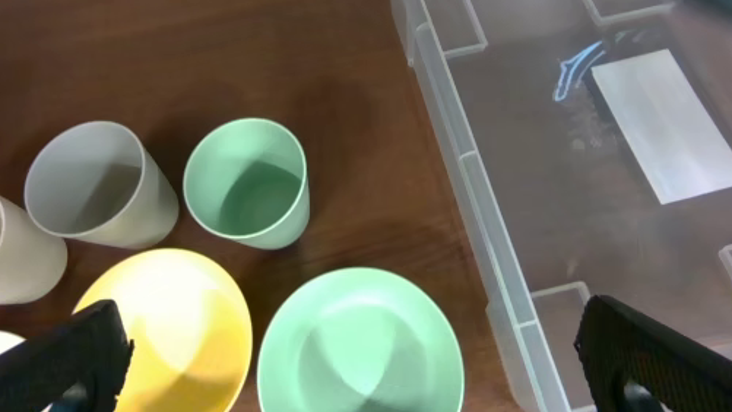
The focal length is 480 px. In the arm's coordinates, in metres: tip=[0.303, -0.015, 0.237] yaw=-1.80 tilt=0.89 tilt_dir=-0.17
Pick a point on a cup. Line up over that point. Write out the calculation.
Cup: pixel (247, 199)
Where the gripper would land: (380, 361)
Offset right in the picture ≈ -0.101 m
Offset up in the picture ≈ 0.115 m
Picture right, in the arm's axes = (cos(yaw), sin(yaw)) = (cos(-1.80), sin(-1.80)) = (-0.227, -0.974)
Picture up, in the arm's axes = (-sin(yaw), cos(yaw)) = (0.974, -0.227)
Move = offset right * picture right + offset up * picture up = -0.101 * (-0.227, -0.974) + 0.115 * (0.974, -0.227) = (0.135, 0.072) m
New position = tip + move = (0.303, -0.015) + (0.135, 0.072) = (0.438, 0.057) m
Distance to move = sqrt(0.135^2 + 0.072^2) = 0.153 m
Lined up already (within 0.02 m)? 0.153 >= 0.02, so no
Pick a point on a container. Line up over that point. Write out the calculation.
Container: pixel (536, 9)
Where the gripper would land: (380, 361)
Offset right in the picture ≈ 0.144 m
Offset up in the picture ≈ 0.293 m
Picture right, in the arm's axes = (cos(yaw), sin(yaw)) = (cos(-1.80), sin(-1.80)) = (-0.227, -0.974)
Picture up, in the arm's axes = (-sin(yaw), cos(yaw)) = (0.974, -0.227)
Move = offset right * picture right + offset up * picture up = 0.144 * (-0.227, -0.974) + 0.293 * (0.974, -0.227) = (0.253, -0.207) m
New position = tip + move = (0.303, -0.015) + (0.253, -0.207) = (0.556, -0.222) m
Distance to move = sqrt(0.253^2 + (-0.207)^2) = 0.327 m
Lined up already (within 0.02 m)? 0.327 >= 0.02, so no
